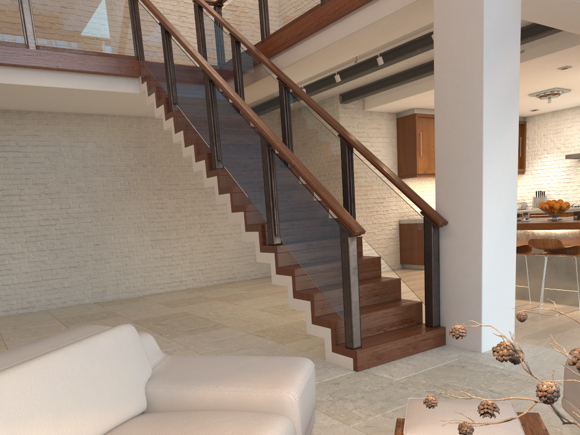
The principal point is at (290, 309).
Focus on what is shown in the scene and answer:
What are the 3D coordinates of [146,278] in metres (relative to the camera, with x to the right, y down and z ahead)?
(-2.40, -0.52, 8.25)

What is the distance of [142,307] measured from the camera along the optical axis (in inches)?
279

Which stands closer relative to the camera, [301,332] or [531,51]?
[301,332]

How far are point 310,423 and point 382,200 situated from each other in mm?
2744

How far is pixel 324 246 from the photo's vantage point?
3.84 m

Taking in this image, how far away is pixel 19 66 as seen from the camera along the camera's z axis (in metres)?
5.68

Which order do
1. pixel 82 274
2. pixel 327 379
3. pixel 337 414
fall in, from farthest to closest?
pixel 82 274 → pixel 327 379 → pixel 337 414

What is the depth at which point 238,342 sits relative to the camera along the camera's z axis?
4780 mm

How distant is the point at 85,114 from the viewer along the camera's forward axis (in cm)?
743

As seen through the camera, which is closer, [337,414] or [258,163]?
[337,414]

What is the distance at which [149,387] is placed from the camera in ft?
7.24

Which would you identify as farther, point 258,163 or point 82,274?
point 82,274

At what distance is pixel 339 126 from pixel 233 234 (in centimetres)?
453

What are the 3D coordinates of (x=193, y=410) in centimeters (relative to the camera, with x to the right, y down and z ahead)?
(-41, 43, 211)

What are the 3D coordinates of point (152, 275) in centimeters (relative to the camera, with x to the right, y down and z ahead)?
(-231, -57, 831)

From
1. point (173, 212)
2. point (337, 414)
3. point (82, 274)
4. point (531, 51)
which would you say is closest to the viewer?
point (337, 414)

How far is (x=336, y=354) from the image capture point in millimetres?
3858

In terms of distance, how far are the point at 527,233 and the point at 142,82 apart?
5093mm

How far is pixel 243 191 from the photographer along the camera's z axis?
193 inches

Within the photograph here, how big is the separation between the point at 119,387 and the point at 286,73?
5171mm

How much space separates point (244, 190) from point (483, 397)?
2.88 meters

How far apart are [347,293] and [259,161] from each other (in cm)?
159

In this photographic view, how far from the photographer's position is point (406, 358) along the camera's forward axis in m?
3.91
